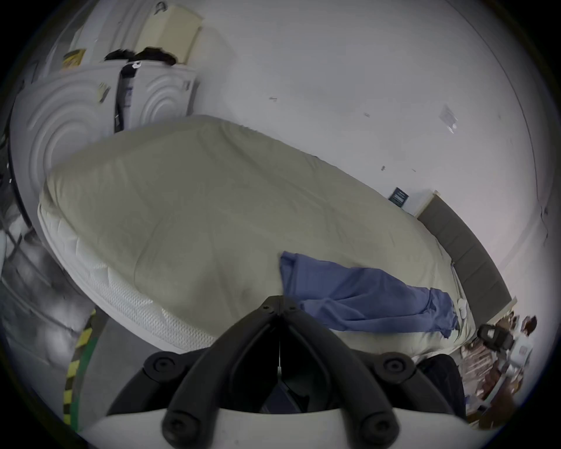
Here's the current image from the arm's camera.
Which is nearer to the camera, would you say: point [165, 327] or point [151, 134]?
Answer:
point [165, 327]
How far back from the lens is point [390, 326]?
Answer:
24.2 cm
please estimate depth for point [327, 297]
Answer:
25.2 cm
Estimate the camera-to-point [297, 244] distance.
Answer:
34.3 cm
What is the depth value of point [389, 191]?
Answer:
122.6 cm
